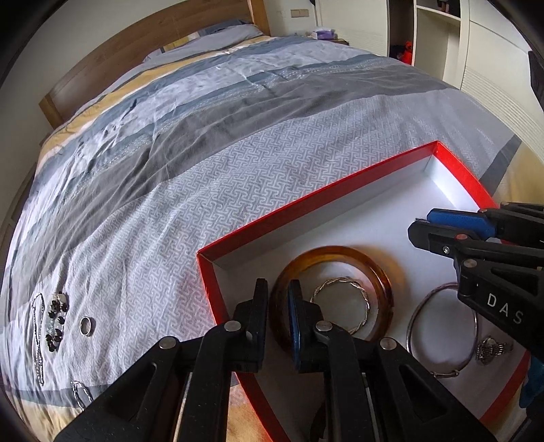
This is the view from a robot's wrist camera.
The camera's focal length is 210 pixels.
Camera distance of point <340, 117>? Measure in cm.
20.7 centimetres
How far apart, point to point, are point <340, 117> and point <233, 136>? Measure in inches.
5.0 inches
